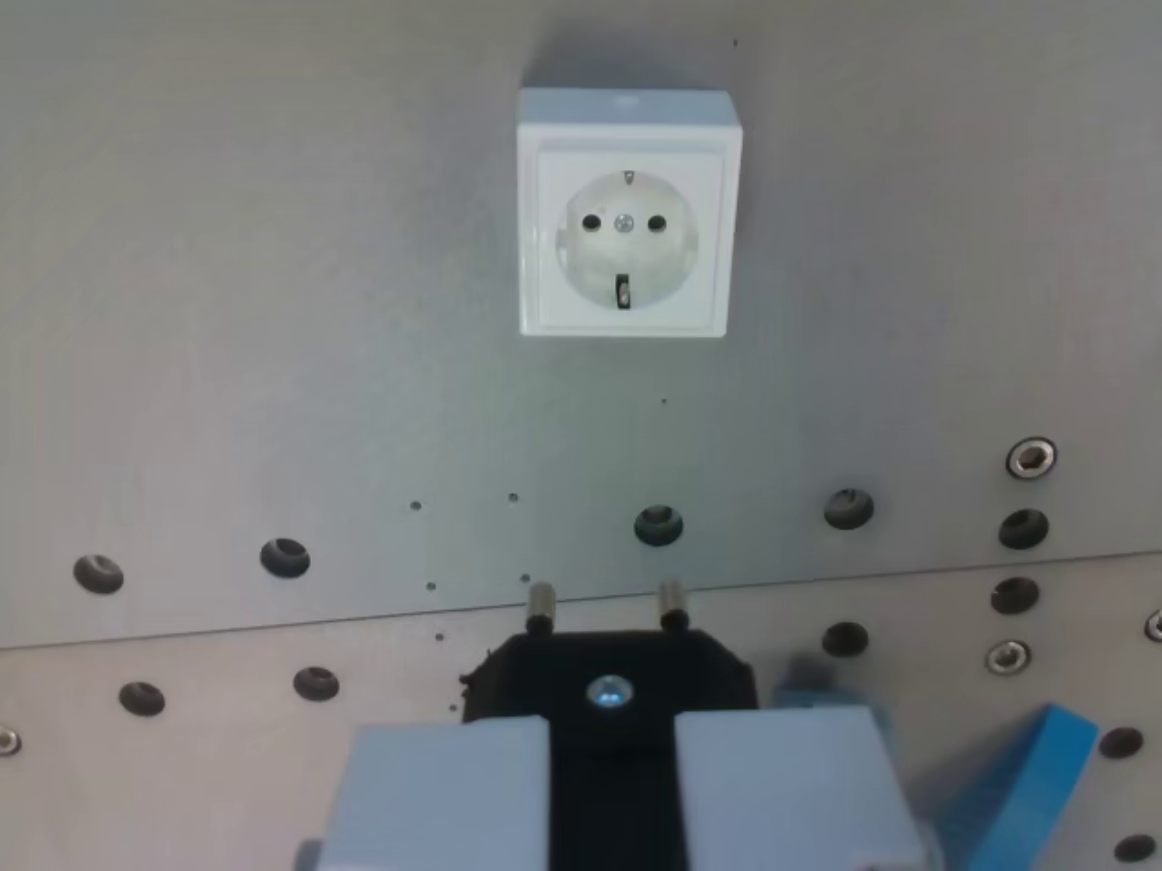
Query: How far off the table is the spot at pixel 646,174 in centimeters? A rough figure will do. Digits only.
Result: 5
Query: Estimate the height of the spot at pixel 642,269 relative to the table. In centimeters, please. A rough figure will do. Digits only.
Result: 4
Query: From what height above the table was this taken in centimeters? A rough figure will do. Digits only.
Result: 35
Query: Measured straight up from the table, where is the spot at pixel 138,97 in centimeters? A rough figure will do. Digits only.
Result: 0
